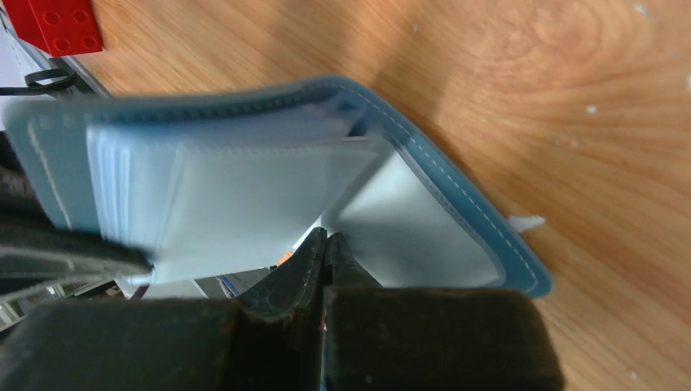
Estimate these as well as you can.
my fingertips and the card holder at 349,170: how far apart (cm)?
approximately 4.4 centimeters
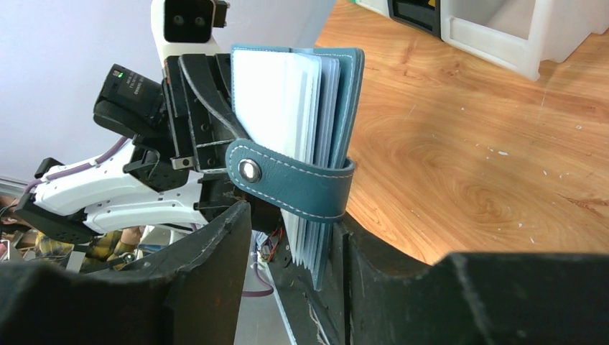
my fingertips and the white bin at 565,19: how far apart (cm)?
approximately 24.5 centimeters
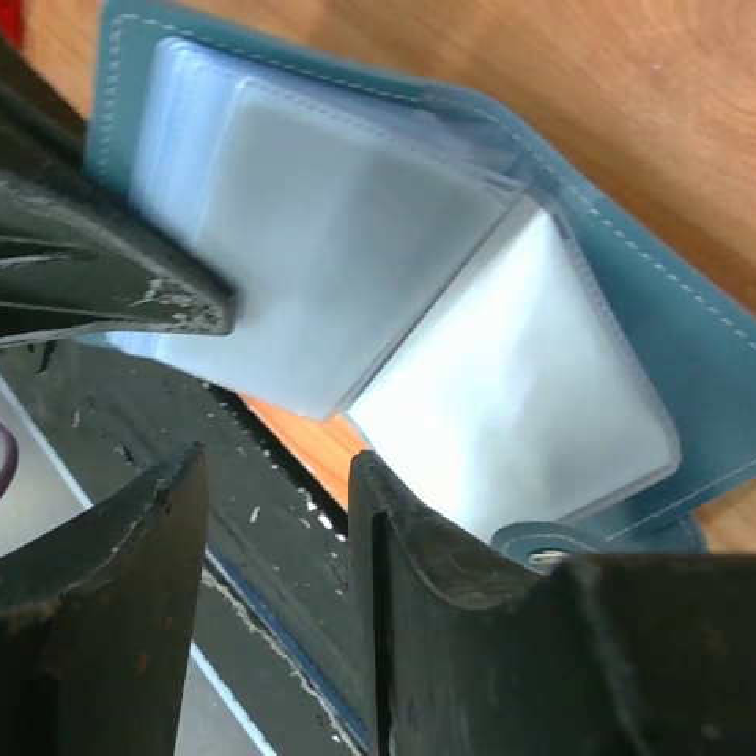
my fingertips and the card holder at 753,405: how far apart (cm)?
approximately 9.3 centimeters
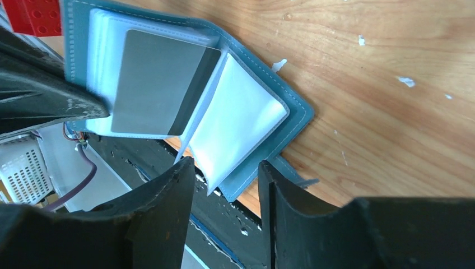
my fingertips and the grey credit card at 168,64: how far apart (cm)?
approximately 6.7 centimeters
